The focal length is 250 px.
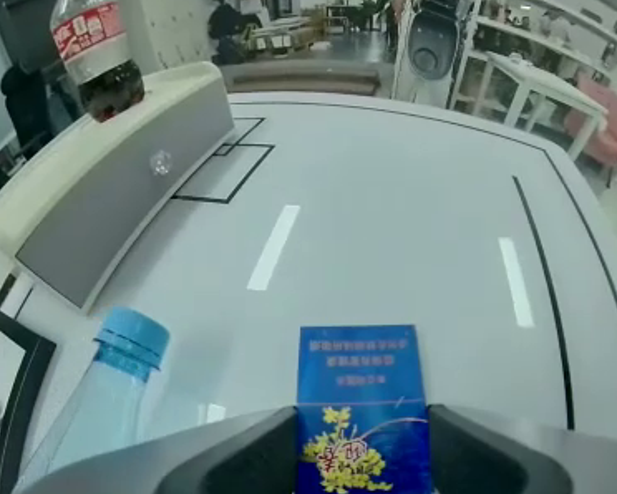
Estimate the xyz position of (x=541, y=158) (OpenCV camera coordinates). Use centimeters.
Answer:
(28.6, -12.9, 23.4)

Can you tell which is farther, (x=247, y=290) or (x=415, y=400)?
(x=247, y=290)

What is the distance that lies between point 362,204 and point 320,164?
6.6 centimetres

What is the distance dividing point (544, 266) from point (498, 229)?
0.148ft

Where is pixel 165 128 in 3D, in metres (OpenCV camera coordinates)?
(-0.117, -0.098, 0.193)

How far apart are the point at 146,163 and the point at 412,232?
204mm

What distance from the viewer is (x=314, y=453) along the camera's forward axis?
0.241 ft

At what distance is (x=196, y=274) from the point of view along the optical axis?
16.0 centimetres

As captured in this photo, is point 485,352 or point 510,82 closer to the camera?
point 485,352

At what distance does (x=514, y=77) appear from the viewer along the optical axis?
101.9cm

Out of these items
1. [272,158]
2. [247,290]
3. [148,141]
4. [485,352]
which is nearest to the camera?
[485,352]

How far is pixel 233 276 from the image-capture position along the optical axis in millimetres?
155

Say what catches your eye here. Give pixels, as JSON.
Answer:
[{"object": "red label", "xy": [95, 22]}, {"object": "pale grey flat box", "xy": [120, 179]}]

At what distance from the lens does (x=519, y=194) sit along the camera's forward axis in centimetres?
18.6

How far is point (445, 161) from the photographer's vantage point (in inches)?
8.83

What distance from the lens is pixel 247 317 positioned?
136 millimetres

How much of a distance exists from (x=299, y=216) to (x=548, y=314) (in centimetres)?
18.2

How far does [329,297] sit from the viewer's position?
0.137 metres
